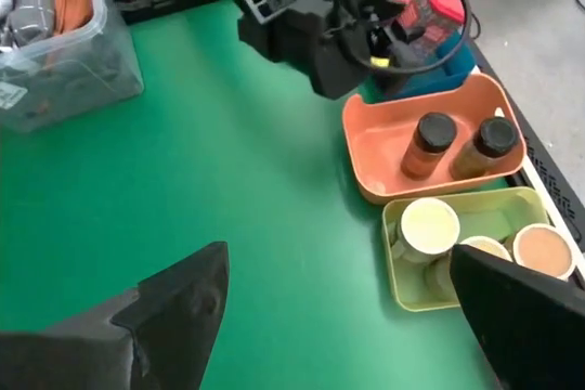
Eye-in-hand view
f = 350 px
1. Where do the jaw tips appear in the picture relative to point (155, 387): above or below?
Above.
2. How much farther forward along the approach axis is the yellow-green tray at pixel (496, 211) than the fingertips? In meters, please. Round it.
Around 0.33 meters.
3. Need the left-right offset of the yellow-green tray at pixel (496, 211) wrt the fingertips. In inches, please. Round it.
Right by 9 inches.
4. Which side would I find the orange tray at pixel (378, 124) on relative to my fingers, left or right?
Right.
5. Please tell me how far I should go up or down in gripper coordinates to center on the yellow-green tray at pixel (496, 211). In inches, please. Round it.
Down by 5 inches.
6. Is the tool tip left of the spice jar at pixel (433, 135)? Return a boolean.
True
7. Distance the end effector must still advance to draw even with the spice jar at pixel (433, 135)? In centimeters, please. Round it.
Around 30 centimeters.
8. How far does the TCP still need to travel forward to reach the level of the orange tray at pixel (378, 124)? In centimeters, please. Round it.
Around 42 centimeters.
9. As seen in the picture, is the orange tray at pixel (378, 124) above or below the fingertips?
Above.
